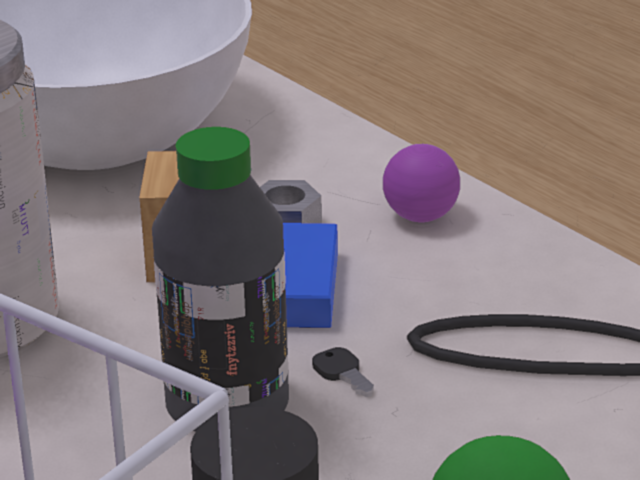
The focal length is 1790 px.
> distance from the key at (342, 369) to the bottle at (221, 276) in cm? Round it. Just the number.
10
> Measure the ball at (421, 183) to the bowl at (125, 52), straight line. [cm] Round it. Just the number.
24
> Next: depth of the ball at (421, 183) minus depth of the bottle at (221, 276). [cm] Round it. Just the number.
17
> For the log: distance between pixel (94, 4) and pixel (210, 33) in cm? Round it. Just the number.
8
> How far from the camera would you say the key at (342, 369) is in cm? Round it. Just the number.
80
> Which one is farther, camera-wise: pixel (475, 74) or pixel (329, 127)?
pixel (475, 74)
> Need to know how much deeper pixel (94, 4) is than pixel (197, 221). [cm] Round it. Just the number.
33
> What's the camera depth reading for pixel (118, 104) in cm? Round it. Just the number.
90
